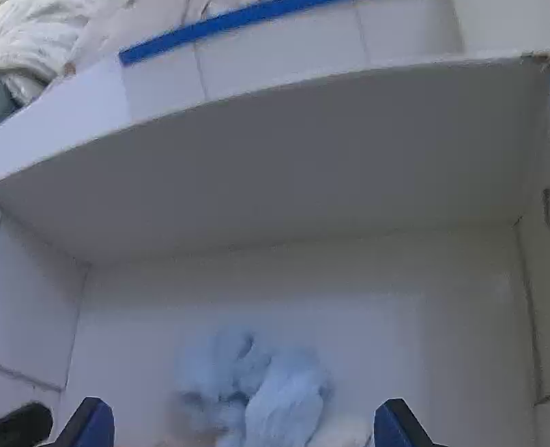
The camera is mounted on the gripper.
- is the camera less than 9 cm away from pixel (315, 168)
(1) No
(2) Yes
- 1
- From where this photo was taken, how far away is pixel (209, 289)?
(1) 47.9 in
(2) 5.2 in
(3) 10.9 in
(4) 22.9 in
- 3
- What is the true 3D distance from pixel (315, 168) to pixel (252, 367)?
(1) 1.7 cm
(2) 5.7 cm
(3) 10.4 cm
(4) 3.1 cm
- 3
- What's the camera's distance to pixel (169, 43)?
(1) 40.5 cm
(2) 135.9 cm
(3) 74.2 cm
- 1
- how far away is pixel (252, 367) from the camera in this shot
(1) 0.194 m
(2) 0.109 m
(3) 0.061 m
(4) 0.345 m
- 1
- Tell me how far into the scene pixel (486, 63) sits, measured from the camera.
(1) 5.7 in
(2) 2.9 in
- 1
